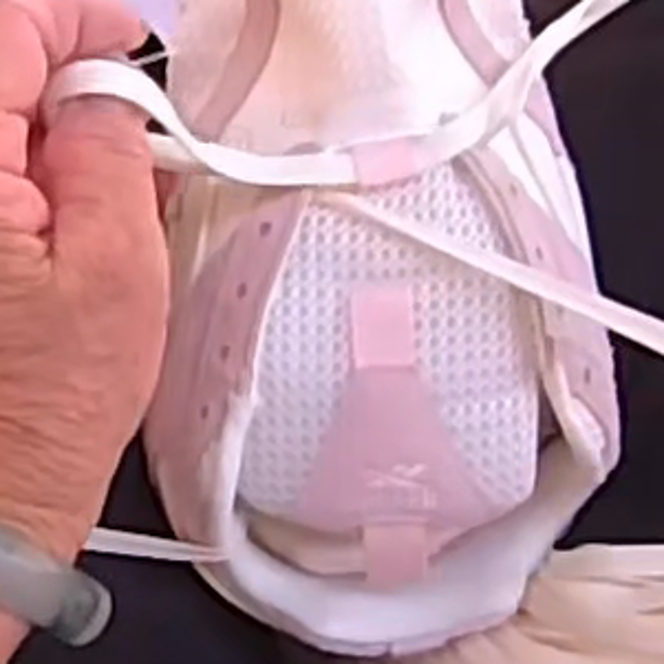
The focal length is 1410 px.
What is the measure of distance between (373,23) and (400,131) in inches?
1.12

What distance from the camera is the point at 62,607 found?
0.291 m

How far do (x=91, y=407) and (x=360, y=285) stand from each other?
9.0cm

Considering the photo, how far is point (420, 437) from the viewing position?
0.356 metres

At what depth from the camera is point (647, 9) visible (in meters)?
0.412

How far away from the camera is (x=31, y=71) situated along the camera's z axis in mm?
298

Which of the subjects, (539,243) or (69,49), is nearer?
(69,49)

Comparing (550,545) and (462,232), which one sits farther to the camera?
(550,545)

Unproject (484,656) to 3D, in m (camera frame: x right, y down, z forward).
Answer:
(0.041, 0.088, 0.385)

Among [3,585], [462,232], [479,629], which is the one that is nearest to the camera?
[3,585]

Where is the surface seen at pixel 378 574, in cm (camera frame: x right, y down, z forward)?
(1.2, 6.3, 37.0)

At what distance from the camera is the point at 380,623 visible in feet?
1.261

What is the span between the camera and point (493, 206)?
356 millimetres

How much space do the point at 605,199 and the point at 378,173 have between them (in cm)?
8.3

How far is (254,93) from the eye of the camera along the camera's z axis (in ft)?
1.225

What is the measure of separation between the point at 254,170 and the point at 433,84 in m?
0.051

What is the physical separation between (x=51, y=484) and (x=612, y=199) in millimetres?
191

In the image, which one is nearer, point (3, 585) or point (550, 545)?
point (3, 585)

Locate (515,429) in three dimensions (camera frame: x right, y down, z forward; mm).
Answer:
(47, 25, 361)

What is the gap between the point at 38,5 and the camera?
0.979 feet

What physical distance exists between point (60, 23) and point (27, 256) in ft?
0.182

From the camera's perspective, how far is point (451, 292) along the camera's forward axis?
353 mm

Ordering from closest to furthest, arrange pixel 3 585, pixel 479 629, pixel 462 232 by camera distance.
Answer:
pixel 3 585 → pixel 462 232 → pixel 479 629
